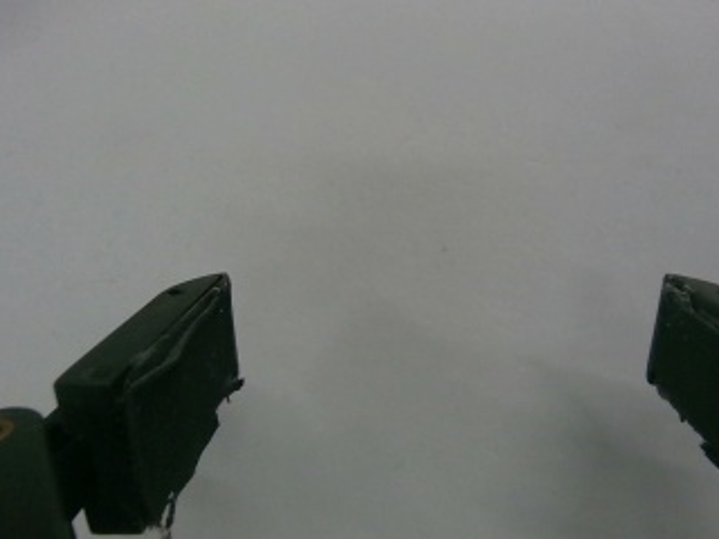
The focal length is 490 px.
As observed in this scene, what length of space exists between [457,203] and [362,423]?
0.233ft

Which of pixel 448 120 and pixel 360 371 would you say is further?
pixel 448 120

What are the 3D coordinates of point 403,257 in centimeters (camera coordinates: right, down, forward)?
(1.3, -0.4, 13.9)

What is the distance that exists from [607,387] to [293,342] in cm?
8.0

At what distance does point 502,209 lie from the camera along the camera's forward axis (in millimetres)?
145

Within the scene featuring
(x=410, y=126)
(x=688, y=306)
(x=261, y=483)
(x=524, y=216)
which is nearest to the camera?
(x=688, y=306)

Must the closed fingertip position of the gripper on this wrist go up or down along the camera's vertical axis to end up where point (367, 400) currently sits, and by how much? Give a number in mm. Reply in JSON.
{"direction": "down", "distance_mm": 26}

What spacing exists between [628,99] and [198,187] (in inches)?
5.88

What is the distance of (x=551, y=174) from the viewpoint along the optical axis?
0.150 metres

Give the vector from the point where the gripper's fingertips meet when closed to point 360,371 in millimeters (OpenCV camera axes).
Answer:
(-18, 19, 12)

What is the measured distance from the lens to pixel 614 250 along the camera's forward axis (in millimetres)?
135

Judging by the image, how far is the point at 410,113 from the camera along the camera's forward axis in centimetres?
16.9

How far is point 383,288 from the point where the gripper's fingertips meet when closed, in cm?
2.6

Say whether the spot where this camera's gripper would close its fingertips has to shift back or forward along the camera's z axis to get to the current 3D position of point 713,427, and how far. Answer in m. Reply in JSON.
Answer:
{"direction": "back", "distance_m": 0.039}

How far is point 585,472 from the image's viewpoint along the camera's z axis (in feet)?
0.351

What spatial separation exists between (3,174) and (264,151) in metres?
0.086

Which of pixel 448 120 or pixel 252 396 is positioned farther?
pixel 448 120

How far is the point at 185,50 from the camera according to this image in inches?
7.66

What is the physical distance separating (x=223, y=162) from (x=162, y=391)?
109 millimetres

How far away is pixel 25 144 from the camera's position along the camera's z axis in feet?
0.576

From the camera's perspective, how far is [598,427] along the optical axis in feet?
0.365

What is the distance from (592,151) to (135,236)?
0.145 meters

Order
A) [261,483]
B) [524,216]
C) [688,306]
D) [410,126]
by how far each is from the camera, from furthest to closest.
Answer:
[410,126], [524,216], [261,483], [688,306]

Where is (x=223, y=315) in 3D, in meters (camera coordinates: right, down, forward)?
(-0.024, 0.008, 0.089)

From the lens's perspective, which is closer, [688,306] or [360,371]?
[688,306]

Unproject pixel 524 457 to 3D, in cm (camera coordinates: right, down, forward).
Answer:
(3.8, 4.3, 11.0)

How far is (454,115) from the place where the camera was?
16.6cm
